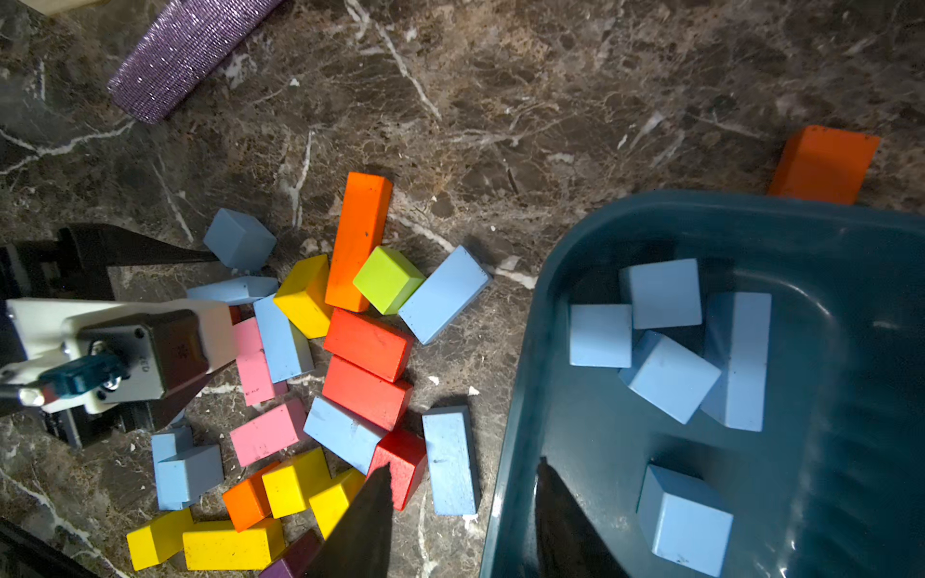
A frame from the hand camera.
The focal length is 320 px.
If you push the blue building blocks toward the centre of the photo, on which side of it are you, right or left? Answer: right
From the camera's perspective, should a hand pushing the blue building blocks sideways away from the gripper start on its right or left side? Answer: left
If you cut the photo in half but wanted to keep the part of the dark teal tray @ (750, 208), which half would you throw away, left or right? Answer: left
